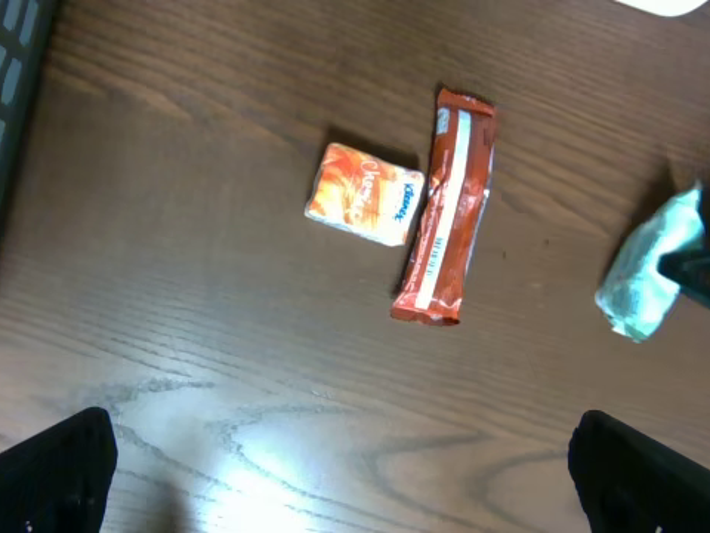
Q: I'm trying to tell which is farther from the camera, the spot at pixel (55, 79) or the spot at pixel (621, 324).
A: the spot at pixel (621, 324)
B: the spot at pixel (55, 79)
A: A
